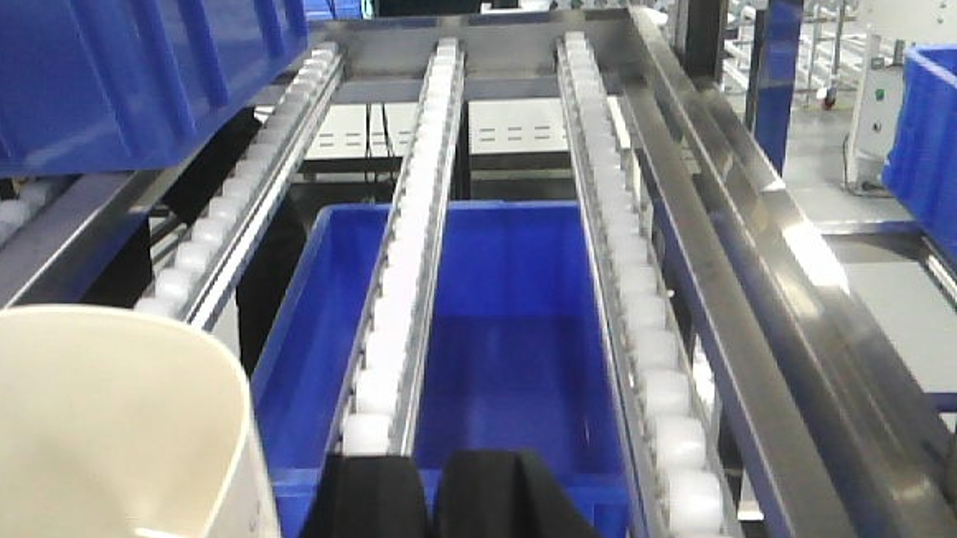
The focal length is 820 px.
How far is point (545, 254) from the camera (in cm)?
99.5
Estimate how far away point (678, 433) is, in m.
0.377
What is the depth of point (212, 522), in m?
0.194
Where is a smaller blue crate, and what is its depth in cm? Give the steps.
Position in the image: (921, 162)
Endpoints: (919, 47), (919, 223)
Size in pixels = 223 - 47 = 176 px
True size ≈ 19.9 cm
Depth = focal length × true size / size in pixels = 820 × 19.9 / 176 = 92.7 cm
